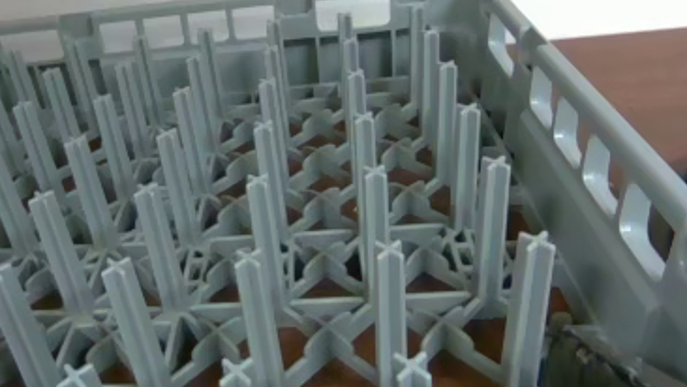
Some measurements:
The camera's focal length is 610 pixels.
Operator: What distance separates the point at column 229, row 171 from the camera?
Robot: 42.3 cm.
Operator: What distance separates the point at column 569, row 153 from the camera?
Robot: 33.6 cm.
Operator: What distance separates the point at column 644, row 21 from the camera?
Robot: 62.2 cm.
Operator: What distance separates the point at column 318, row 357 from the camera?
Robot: 29.7 cm.
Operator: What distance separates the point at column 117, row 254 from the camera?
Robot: 35.8 cm.
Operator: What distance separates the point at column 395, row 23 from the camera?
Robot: 50.9 cm.
